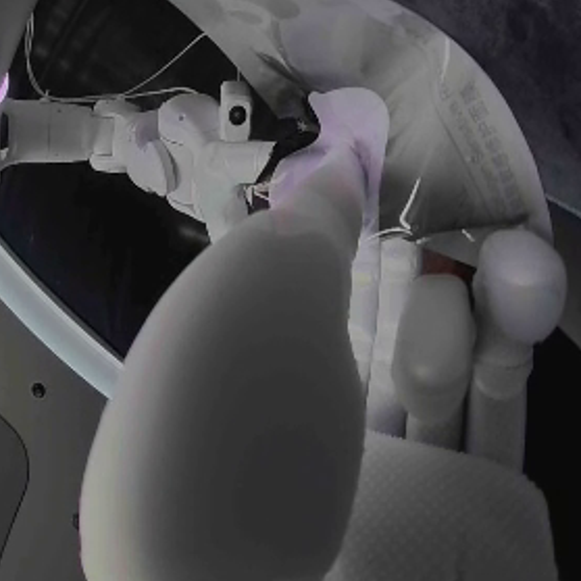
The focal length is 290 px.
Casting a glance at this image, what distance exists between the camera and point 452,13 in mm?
123

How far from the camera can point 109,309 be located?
1.452 metres

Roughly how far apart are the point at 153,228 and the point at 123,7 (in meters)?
0.870

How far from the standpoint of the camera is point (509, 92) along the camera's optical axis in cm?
12.5

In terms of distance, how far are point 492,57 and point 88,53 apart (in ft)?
4.992

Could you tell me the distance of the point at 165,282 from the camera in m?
1.440

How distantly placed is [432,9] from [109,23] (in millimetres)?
1441

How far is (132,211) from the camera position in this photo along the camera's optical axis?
1.271m

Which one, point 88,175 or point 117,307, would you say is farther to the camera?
point 117,307

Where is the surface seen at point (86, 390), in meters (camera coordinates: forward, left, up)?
(1.369, 1.195, -0.461)

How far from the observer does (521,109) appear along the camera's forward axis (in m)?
0.123

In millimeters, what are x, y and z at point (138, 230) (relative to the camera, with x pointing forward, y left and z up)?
(1313, 776, 245)

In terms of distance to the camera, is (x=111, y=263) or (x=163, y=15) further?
(x=111, y=263)

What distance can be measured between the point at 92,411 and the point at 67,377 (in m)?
0.222

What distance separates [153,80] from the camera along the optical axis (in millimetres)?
1032

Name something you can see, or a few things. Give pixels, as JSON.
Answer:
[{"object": "packet", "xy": [419, 71]}]

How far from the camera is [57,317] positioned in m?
1.423
